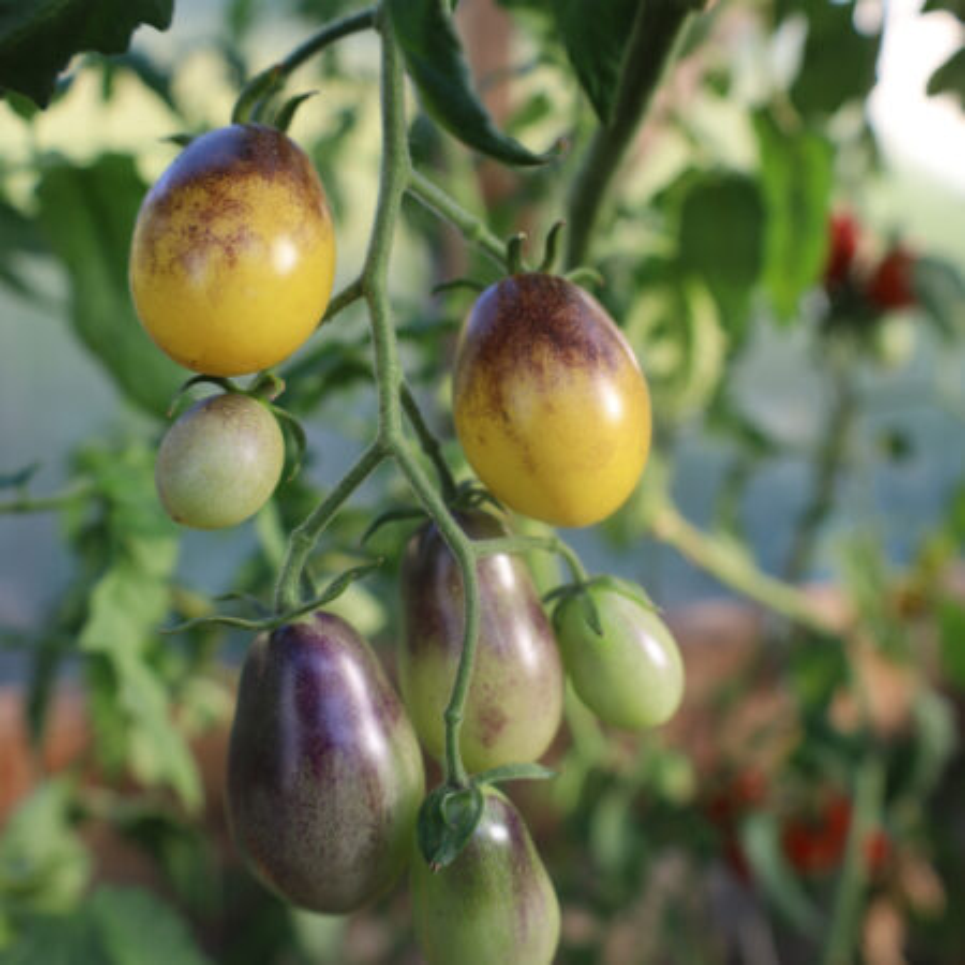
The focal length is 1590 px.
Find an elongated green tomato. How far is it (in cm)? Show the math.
Pixel: (322, 768)
Edge pixels: (307, 618), (335, 912)
Span in the image = sqrt((335 - 307)^2 + (912 - 618)^2) = 295 px
Actual span: about 4.9 cm
Depth = focal length * actual span / span in the image = 1590 * 4.9 / 295 = 26.4 cm
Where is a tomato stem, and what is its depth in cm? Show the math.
Pixel: (397, 389)
Edge pixels: (384, 16), (449, 781)
Span in the image = sqrt((449 - 384)^2 + (781 - 16)^2) = 768 px
Actual span: about 12.5 cm
Depth = focal length * actual span / span in the image = 1590 * 12.5 / 768 = 25.9 cm
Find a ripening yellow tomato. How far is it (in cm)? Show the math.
Pixel: (234, 251)
Edge pixels: (211, 374), (256, 125)
Span in the image = sqrt((256 - 211)^2 + (374 - 125)^2) = 253 px
Actual span: about 4.0 cm
Depth = focal length * actual span / span in the image = 1590 * 4.0 / 253 = 25.1 cm
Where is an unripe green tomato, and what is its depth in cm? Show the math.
Pixel: (500, 650)
Edge pixels: (434, 526), (511, 762)
Span in the image = sqrt((511 - 434)^2 + (762 - 526)^2) = 248 px
Actual span: about 4.4 cm
Depth = focal length * actual span / span in the image = 1590 * 4.4 / 248 = 28.2 cm
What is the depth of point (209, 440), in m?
0.25
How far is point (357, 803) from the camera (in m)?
0.26
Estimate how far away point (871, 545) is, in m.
0.72
